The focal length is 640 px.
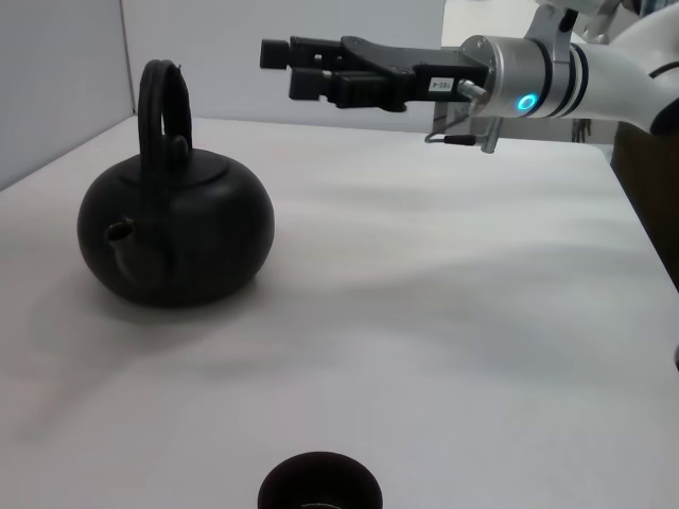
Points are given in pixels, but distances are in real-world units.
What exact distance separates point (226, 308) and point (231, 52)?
0.492 metres

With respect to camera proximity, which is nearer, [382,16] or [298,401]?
[298,401]

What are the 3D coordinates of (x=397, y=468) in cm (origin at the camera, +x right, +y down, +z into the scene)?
(3.2, 10.5, 32.3)

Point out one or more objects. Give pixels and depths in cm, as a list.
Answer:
- teapot [175, 231]: 39.8 cm

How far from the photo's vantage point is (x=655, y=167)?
115.1cm

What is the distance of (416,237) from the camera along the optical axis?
0.553m

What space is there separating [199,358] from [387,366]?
115 mm

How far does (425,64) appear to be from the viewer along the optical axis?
1.296 ft

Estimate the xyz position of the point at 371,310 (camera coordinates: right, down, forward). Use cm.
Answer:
(2.8, 3.7, 45.0)

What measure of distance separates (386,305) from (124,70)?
0.570 m

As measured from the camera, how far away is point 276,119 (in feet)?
2.849

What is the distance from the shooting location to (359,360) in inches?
15.72

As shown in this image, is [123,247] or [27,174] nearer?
[123,247]

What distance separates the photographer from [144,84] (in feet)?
1.292

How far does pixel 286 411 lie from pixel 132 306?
0.514ft

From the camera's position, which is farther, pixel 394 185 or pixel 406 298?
pixel 394 185

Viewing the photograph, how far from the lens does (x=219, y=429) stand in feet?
1.133

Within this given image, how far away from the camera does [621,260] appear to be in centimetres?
51.8
